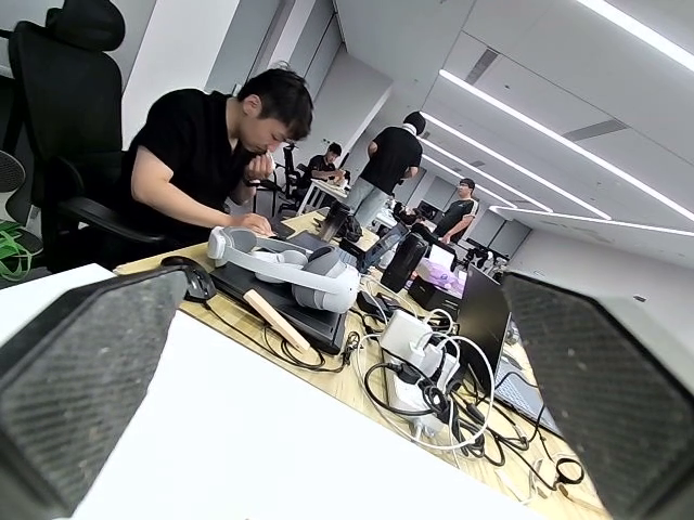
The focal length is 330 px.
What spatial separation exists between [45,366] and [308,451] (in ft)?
1.141

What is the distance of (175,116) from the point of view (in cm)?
85.6

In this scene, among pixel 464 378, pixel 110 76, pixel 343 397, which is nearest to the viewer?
pixel 343 397

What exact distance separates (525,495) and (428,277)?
74.7 centimetres

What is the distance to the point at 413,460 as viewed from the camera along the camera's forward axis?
41.4cm

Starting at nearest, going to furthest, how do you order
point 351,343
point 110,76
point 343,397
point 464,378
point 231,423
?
point 231,423 → point 343,397 → point 351,343 → point 464,378 → point 110,76

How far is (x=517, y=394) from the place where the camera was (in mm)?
811

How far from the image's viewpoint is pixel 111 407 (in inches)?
2.51

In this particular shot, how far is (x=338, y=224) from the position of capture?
129.7cm

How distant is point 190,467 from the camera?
0.273 metres

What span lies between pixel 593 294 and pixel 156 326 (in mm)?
93

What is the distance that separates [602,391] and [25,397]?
0.093 metres

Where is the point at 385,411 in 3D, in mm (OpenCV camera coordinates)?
(61, 215, 491)

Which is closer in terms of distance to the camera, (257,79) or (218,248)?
(218,248)

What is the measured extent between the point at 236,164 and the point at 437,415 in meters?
0.864

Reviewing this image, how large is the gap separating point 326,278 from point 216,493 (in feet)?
1.126

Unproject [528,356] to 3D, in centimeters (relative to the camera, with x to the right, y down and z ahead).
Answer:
(4.4, 2.2, 7.9)

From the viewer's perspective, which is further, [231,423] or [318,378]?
[318,378]

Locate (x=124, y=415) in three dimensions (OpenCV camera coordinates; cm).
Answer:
(-4.5, 3.0, 6.7)

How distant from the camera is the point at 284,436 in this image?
0.350 meters

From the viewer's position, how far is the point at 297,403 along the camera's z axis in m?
0.402

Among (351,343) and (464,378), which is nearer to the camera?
(351,343)

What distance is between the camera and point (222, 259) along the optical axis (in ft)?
1.874
